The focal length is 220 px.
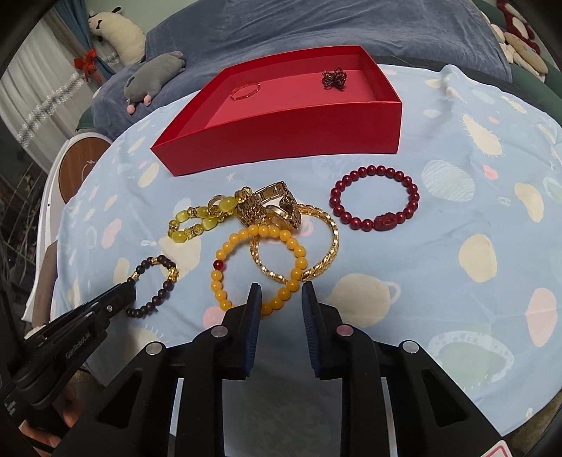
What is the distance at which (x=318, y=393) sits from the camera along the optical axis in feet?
0.307

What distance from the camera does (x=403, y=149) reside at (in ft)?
0.517

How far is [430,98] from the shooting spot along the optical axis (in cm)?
19.1

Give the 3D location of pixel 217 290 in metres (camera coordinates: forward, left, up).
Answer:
(0.136, 0.042, -0.035)

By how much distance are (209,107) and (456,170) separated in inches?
12.72

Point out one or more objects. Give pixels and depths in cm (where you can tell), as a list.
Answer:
- gold watch [274, 207]: 14.1 cm
- yellow-green bead bracelet [200, 219]
- gold bangle [330, 246]
- dark beaded bow [333, 78]: 23.7 cm
- grey plush toy [154, 75]: 75.6 cm
- blue-covered sofa [316, 27]

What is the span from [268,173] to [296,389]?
0.537 ft

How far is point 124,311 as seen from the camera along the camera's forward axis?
0.509 ft

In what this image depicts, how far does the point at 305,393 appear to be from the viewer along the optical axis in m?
0.095

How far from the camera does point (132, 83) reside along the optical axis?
71.1 centimetres

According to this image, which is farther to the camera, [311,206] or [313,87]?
[313,87]

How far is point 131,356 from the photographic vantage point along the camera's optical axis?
130mm

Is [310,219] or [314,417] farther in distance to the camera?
[310,219]

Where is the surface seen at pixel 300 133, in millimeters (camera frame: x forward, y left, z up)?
(158, -15, 82)

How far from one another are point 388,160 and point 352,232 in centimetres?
7.6

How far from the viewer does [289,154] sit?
0.594 ft

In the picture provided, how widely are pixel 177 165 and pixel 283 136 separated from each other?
125mm

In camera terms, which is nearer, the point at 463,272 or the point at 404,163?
the point at 463,272
